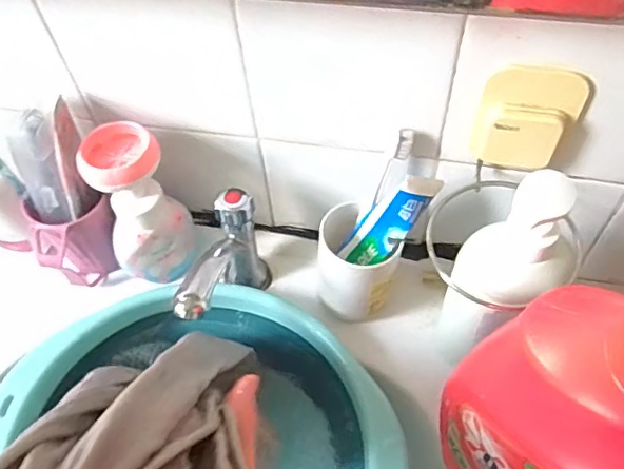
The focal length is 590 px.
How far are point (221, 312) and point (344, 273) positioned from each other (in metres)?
0.133

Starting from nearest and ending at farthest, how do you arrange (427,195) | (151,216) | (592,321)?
(592,321) < (427,195) < (151,216)

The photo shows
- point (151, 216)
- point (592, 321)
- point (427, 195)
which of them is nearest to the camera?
point (592, 321)

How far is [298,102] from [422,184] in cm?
11.9

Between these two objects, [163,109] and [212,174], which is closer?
[163,109]

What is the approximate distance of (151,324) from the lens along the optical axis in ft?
1.869

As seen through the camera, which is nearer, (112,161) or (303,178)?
(112,161)

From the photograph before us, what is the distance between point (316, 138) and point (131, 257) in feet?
0.685

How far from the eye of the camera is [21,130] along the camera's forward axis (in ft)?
1.589

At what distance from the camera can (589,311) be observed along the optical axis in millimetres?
292

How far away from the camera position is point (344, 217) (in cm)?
53.5

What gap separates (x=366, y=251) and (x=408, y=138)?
120mm

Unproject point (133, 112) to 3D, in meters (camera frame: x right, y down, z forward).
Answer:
(-0.155, -0.106, 0.512)

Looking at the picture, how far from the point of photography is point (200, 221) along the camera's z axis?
61.2 centimetres

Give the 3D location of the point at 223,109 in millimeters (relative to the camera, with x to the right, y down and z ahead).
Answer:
(-74, -106, 495)

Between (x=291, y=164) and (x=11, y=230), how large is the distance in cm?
28.2

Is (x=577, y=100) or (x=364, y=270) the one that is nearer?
(x=577, y=100)

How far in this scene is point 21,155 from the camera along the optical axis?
0.494 meters

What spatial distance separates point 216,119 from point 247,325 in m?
0.196

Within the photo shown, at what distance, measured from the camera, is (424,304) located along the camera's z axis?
22.74 inches

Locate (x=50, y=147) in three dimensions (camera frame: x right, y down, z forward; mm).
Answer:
(-222, -74, 497)

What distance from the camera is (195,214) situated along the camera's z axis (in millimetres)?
609

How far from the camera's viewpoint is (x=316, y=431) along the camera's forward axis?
1.814ft
